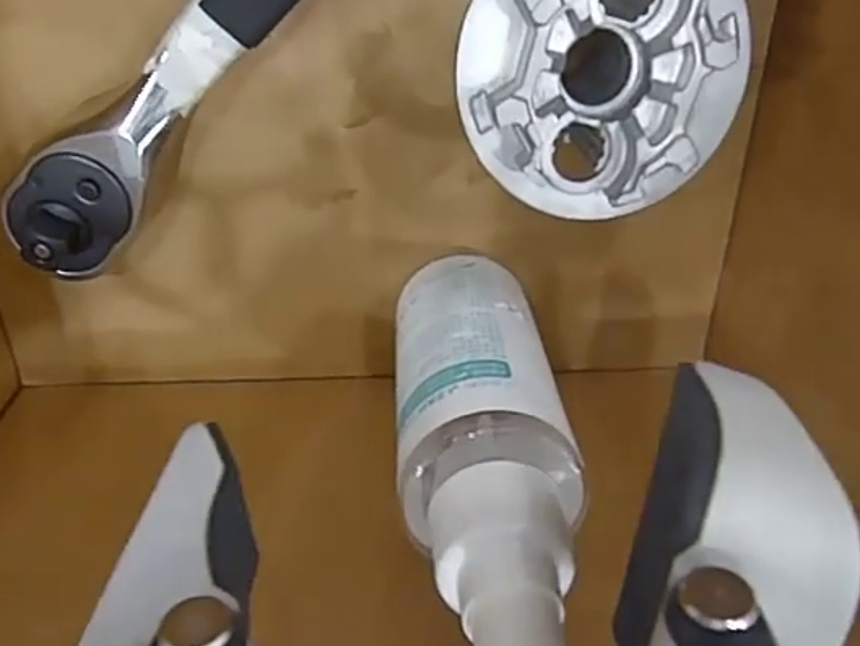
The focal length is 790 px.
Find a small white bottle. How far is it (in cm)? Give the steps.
Position in the image: (483, 445)
Endpoints: (404, 506), (581, 466)
Span in pixels = sqrt((581 - 404)^2 + (506 - 466)^2) = 181 px
Actual span: about 3.5 cm
Distance = focal length * actual span / span in pixels = 790 * 3.5 / 181 = 15.3 cm
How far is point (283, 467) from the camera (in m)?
0.208
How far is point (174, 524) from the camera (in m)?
0.100
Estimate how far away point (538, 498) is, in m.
0.140
